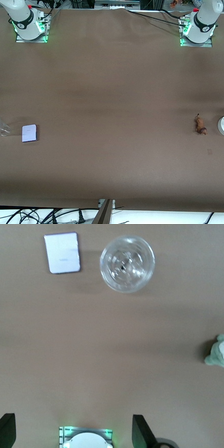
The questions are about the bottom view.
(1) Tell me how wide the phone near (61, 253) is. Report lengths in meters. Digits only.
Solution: 0.079
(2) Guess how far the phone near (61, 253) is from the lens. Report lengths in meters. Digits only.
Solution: 0.480
